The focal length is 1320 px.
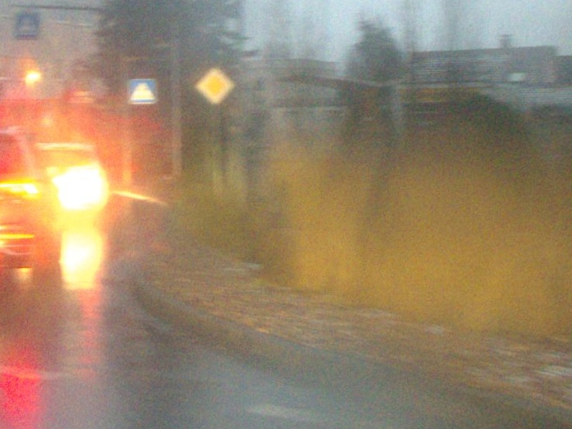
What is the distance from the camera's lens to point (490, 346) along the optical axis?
8.89 metres

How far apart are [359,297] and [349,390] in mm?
2957

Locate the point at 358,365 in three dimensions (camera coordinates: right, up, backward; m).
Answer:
(0.45, -0.90, -8.51)

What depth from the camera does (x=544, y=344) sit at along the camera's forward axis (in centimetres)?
915

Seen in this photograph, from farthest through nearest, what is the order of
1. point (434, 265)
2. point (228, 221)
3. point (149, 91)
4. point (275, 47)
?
1. point (149, 91)
2. point (275, 47)
3. point (228, 221)
4. point (434, 265)

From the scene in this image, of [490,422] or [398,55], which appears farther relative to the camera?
[398,55]

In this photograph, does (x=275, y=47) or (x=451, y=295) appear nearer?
(x=451, y=295)

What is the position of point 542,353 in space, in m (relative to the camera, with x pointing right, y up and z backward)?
(1.62, -0.84, -8.72)

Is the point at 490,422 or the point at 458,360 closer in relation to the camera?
the point at 490,422

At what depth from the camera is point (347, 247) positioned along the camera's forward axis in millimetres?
13016

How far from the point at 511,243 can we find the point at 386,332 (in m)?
1.13

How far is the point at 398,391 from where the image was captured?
8.14 meters

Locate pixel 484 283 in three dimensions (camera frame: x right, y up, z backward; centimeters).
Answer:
(146, -48, -1004)

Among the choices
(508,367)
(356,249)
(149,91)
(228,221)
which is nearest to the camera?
(508,367)

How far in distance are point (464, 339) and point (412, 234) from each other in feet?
4.94

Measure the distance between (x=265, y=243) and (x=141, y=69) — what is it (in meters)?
27.7

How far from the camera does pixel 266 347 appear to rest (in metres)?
9.43

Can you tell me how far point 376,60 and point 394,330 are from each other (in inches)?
648

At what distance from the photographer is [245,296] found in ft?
39.1

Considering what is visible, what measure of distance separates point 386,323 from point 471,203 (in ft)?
3.97

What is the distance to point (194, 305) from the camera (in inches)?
452

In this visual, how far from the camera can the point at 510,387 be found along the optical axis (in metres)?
7.77

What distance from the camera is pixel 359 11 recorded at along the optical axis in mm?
25981
